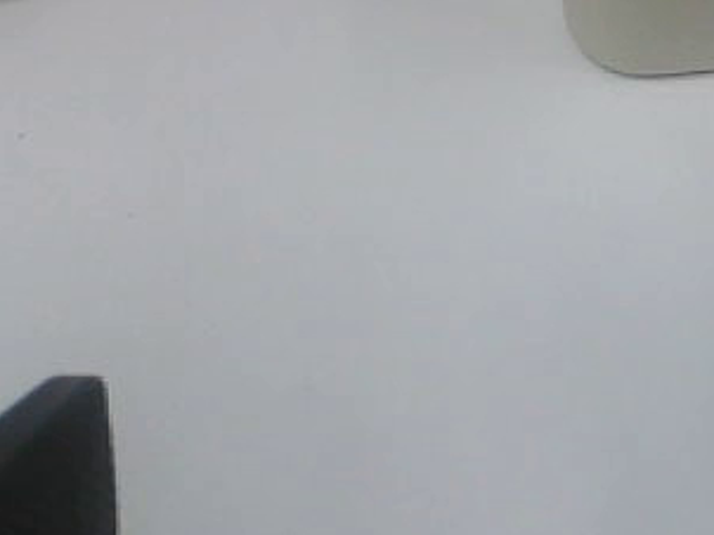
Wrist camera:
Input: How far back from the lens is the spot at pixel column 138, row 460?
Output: about 39.5 centimetres
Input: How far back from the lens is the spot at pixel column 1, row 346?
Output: about 42.4 centimetres
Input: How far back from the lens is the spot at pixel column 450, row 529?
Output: about 36.9 centimetres
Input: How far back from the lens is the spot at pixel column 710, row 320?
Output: about 39.4 centimetres
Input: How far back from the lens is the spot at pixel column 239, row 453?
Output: about 39.1 centimetres
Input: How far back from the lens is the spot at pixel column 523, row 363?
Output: about 39.4 centimetres
